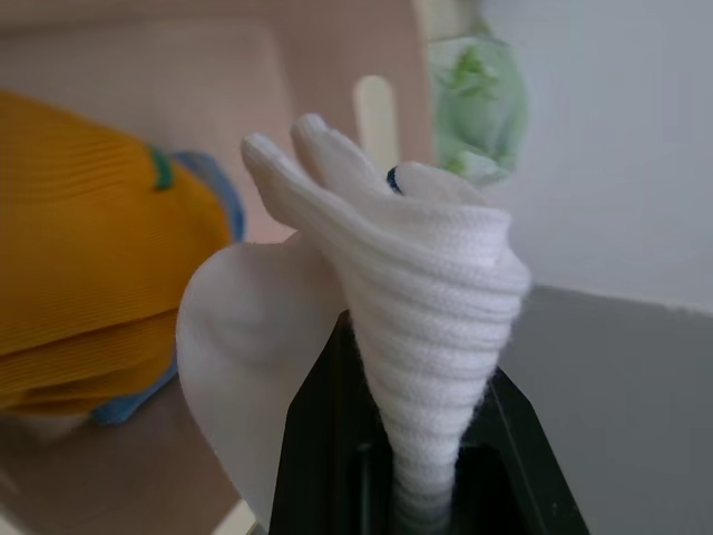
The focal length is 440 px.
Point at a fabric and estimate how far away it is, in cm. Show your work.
Pixel: (107, 234)
Edge pixels: (114, 130), (114, 395)
Apparent size = 395 - 130 = 265 px
Real size: about 8.5 cm
Depth = focal length * real size / apparent size = 440 * 8.5 / 265 = 14.1 cm
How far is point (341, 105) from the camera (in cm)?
27.9
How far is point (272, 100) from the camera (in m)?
0.27
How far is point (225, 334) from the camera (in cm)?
10.7
